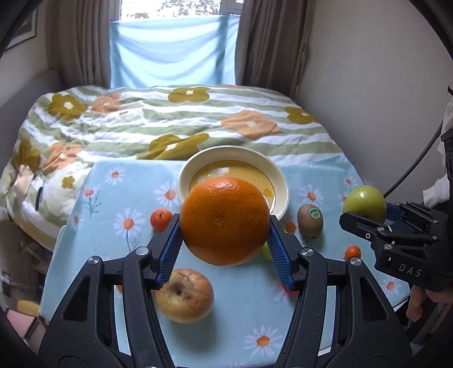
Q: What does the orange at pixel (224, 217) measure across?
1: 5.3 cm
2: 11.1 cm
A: 1
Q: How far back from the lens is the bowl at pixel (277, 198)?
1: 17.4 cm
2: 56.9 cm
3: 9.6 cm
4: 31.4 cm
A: 4
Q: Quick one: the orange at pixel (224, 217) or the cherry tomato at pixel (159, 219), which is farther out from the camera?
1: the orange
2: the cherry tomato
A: 2
